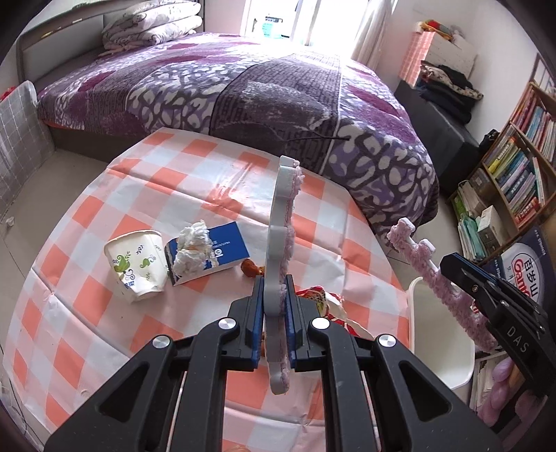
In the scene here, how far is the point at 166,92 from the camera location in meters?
0.394

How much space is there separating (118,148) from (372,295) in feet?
2.646

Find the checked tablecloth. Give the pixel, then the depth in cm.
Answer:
[104, 195], 28.4 cm

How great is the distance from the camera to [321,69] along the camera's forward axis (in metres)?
0.651

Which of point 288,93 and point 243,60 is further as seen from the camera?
point 243,60

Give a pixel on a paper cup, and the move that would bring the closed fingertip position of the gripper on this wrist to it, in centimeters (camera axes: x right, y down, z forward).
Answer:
(136, 264), offset (-16.3, 0.6, 8.3)

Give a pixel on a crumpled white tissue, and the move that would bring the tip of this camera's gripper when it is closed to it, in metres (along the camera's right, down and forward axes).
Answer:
[191,250], offset (-0.089, -0.013, 0.091)

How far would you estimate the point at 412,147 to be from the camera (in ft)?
1.338

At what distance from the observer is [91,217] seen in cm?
25.9

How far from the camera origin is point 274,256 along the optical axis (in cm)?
10.5

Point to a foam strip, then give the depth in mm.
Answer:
[280, 243], 104 mm

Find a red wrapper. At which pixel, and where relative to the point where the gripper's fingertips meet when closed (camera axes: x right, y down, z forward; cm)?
[330,303], offset (6.1, 4.2, 8.3)

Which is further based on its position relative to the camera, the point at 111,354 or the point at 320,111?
the point at 320,111

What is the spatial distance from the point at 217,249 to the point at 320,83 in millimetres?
551

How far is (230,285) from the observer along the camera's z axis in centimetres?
26.1

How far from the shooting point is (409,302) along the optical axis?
0.290 m

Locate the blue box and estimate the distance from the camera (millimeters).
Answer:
(217, 252), 260 millimeters

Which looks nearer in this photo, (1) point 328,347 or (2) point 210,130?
(1) point 328,347

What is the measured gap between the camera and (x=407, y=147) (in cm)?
39.5

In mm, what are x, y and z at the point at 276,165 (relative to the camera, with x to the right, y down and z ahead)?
(5, -125, 398)

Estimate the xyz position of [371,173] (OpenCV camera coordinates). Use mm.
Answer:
(206, -119, 406)

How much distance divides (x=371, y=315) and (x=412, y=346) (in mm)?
97

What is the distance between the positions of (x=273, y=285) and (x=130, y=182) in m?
0.340
